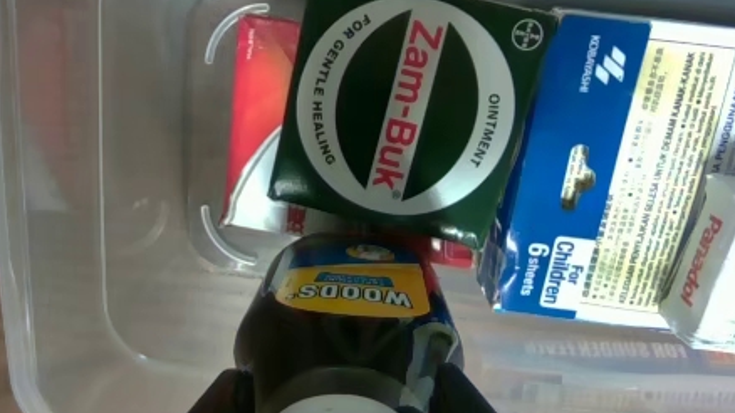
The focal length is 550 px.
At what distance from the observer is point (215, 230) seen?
214 mm

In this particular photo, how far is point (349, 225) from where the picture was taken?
0.497ft

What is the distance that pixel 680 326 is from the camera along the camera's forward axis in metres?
0.182

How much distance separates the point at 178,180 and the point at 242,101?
6.0 cm

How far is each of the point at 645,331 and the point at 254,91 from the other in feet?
0.583

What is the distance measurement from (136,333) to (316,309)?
14.8 cm

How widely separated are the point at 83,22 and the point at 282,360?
0.536 feet

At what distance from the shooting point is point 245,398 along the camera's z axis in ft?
0.285

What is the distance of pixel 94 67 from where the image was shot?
198 millimetres

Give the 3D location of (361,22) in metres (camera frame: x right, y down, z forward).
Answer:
(-0.002, -0.046, 0.136)

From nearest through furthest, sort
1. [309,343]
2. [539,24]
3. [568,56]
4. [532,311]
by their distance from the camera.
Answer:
[309,343] < [539,24] < [568,56] < [532,311]

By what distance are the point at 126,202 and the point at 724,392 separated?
10.03 inches

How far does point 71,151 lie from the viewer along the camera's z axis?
0.675ft

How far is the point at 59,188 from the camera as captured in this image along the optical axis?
0.209 meters

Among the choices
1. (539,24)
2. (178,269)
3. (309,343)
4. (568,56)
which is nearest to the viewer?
(309,343)

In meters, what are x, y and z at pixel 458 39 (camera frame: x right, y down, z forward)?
(0.022, -0.041, 0.137)

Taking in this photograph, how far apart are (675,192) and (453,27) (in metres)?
0.098

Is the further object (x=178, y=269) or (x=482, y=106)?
(x=178, y=269)

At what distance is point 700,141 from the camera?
0.585ft

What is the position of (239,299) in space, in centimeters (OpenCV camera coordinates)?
(-5.3, 3.8, 22.1)

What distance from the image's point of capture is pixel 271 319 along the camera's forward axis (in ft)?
0.358

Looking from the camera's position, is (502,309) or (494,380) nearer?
(502,309)

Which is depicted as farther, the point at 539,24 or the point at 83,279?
the point at 83,279
